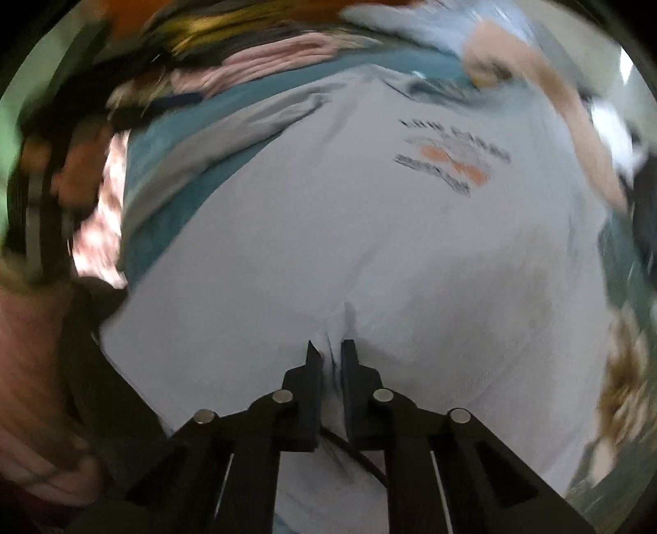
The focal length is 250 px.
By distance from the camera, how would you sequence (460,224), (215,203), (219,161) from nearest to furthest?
1. (460,224)
2. (215,203)
3. (219,161)

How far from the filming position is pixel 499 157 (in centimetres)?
17.5

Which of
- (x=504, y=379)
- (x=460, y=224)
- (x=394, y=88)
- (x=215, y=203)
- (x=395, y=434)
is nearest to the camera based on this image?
(x=395, y=434)

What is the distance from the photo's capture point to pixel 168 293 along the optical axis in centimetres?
14.5

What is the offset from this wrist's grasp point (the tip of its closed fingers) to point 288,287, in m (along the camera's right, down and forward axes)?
(-0.023, -0.034, 0.010)

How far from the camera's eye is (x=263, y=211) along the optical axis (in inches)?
6.43

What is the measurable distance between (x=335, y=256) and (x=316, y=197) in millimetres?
49

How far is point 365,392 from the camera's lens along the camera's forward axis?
0.084 meters

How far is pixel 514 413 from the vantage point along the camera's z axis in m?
0.096

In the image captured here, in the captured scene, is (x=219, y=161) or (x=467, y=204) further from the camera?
(x=219, y=161)

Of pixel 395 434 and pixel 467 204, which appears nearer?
pixel 395 434

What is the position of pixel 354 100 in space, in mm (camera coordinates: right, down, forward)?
(28, -194, 216)

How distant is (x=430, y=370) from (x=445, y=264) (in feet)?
0.198

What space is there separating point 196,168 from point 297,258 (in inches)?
5.49

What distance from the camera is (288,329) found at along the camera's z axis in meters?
0.129

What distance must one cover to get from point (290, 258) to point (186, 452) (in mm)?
115

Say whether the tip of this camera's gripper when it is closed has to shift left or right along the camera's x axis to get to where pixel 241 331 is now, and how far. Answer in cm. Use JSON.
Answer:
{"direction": "left", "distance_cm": 4.9}

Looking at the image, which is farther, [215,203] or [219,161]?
[219,161]

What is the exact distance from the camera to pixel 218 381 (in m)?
0.121

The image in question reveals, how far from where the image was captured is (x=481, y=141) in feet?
0.612

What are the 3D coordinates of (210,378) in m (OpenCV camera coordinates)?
(-0.065, 0.053, 0.122)

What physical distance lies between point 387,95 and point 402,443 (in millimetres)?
307

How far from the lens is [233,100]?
25.0 centimetres

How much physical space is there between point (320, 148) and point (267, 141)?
54 mm

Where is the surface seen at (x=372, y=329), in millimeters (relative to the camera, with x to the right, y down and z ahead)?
(23, 23, 125)

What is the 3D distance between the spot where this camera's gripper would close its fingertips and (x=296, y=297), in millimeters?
35

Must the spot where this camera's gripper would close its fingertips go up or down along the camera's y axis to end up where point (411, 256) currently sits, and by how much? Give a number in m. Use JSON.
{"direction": "up", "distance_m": 0.052}
